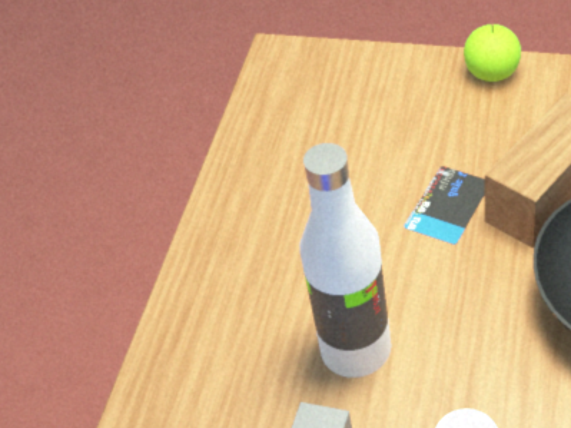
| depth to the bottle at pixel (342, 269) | 76.6 centimetres |
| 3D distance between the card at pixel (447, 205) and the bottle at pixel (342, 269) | 24.5 centimetres |
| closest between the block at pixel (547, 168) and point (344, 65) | the block at pixel (547, 168) |
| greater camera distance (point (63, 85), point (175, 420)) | point (63, 85) |
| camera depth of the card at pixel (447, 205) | 97.8 centimetres |
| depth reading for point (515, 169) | 90.9 centimetres |
